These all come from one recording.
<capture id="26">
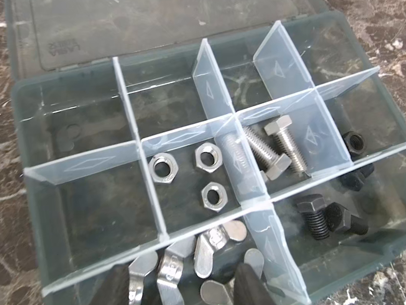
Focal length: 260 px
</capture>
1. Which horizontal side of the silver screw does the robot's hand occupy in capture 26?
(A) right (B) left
(B) left
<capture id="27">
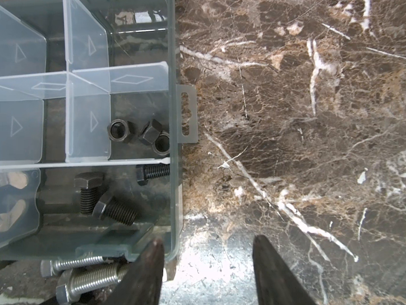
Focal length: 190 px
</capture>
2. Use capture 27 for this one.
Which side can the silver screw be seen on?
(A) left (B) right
(A) left
